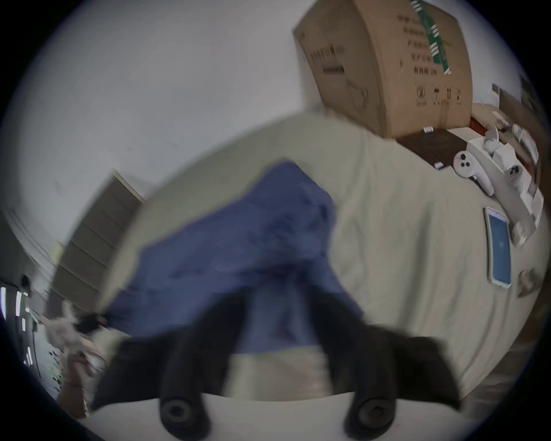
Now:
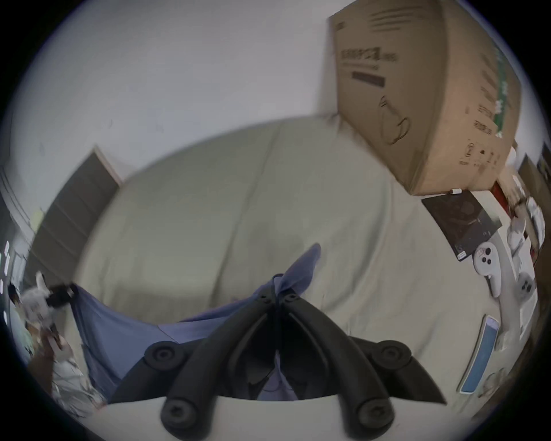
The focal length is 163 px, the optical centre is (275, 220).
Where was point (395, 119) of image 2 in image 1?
[358, 92]
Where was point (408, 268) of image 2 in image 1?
[391, 180]
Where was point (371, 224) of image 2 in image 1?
[355, 162]
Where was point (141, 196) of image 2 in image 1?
[170, 198]
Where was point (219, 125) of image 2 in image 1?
[227, 133]
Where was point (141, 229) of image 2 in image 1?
[178, 216]
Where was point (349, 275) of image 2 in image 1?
[345, 190]
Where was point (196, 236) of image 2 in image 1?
[229, 201]
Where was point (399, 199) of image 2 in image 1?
[375, 145]
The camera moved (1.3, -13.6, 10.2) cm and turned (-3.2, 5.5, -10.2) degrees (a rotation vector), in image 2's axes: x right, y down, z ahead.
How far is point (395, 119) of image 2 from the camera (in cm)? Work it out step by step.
In image 1: (358, 92)
Lens distortion: too large to triangulate
Depth by eye ~ 26.4 cm
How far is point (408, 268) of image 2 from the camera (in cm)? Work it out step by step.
In image 1: (391, 180)
Lens distortion: too large to triangulate
Depth by eye ~ 19.8 cm
